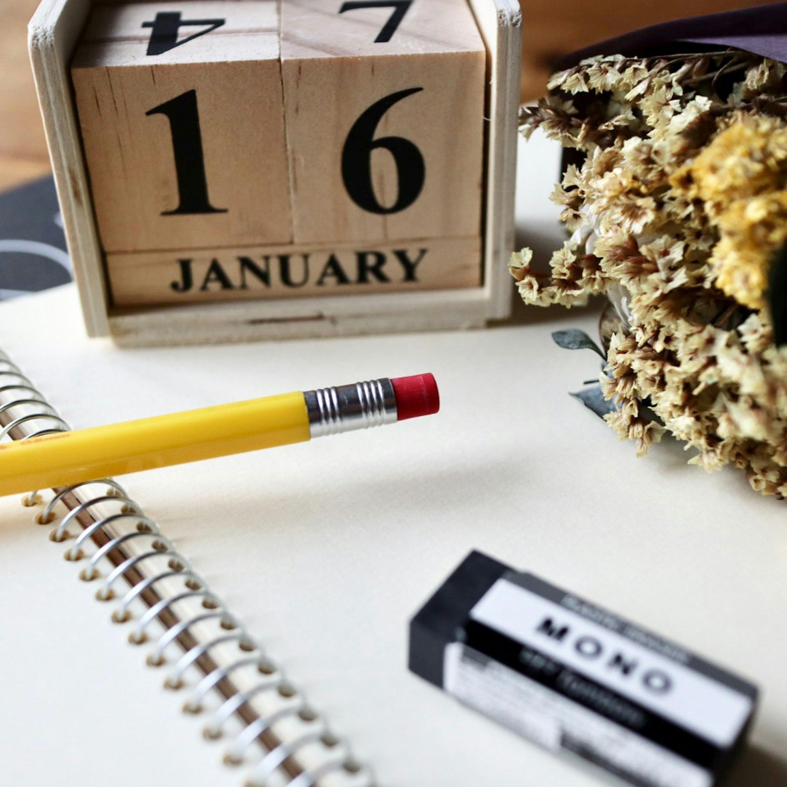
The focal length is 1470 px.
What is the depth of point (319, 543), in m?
0.25
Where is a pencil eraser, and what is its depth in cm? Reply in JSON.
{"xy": [415, 396], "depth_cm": 25.6}
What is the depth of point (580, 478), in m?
0.26
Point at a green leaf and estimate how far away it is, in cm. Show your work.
Pixel: (576, 341)
Edge pixels: (552, 334), (606, 356)
Apparent span = √((606 − 552)² + (356 − 334)²) = 58 px
True span ≈ 1.1 cm
Depth = focal length × true span / apparent span = 1470 × 1.1 / 58 = 27.9 cm
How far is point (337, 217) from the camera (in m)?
0.29
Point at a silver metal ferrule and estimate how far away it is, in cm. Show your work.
Pixel: (350, 407)
Edge pixels: (308, 415), (395, 399)
Apparent span = √((395 − 308)² + (415 − 399)²) = 88 px
True span ≈ 1.5 cm
Depth = focal length × true span / apparent span = 1470 × 1.5 / 88 = 25.1 cm
